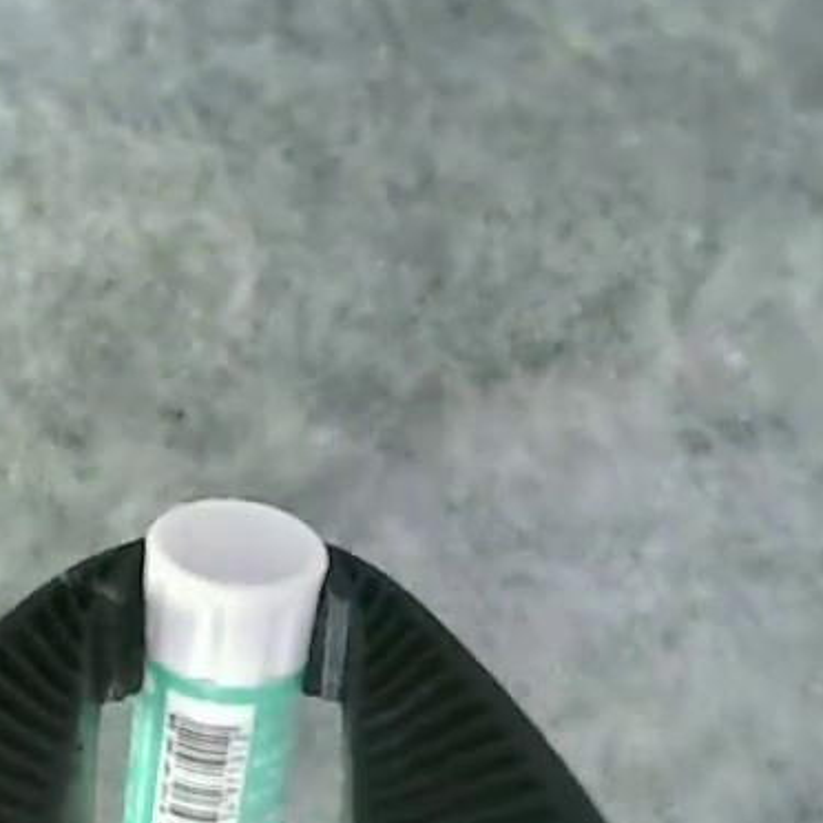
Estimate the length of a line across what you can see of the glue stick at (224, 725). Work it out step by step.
Physical span ~ 1.9 cm
Endpoints: (134, 718), (292, 732)
Span in pixels = sqrt((292 - 134)**2 + (732 - 718)**2) = 159 px
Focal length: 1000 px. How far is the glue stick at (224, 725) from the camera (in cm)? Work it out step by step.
Distance from the camera = focal length * physical span / span in pixels = 1000 * 1.9 / 159 = 11.9 cm
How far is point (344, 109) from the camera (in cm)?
12.2
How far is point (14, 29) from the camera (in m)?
0.125
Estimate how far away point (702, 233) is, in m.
0.121
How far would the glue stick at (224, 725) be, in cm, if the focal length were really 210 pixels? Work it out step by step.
Distance from the camera = focal length * physical span / span in pixels = 210 * 1.9 / 159 = 2.5 cm
